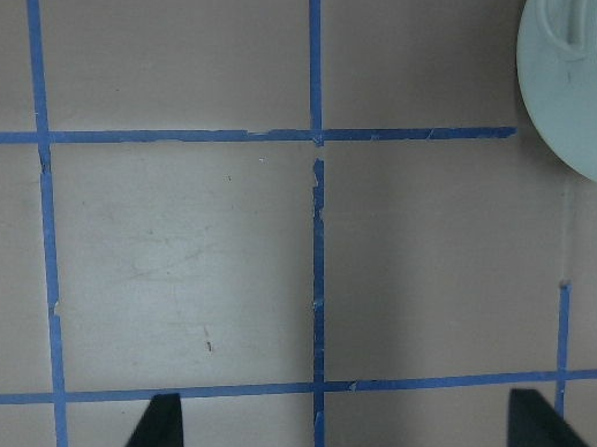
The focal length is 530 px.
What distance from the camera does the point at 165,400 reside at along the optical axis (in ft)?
0.47

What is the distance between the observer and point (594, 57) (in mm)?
363

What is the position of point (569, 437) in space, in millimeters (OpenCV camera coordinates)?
(60, 47, 119)

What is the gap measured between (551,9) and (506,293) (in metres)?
0.26

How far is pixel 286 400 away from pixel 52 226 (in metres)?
0.27

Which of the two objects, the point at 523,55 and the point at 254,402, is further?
the point at 254,402

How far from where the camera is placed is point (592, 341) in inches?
20.61

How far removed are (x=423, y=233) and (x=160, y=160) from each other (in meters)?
0.25

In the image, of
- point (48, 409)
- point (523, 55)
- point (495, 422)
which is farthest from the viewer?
point (495, 422)

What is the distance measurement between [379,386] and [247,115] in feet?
0.93

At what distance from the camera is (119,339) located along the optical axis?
19.38 inches

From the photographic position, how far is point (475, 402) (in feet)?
1.72

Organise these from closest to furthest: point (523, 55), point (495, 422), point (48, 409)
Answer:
point (523, 55), point (48, 409), point (495, 422)

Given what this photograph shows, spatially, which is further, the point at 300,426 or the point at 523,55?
the point at 300,426

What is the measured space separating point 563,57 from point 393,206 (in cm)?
18.3

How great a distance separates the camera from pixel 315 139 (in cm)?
47.7

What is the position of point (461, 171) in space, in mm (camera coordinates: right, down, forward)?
(150, -48, 490)

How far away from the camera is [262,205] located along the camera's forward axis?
48.2 centimetres

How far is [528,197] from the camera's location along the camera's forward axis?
49.8cm

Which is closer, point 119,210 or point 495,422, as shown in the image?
point 119,210

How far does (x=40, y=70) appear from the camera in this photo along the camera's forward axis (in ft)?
1.48

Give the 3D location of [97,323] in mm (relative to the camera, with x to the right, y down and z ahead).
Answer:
(-183, 91, 489)
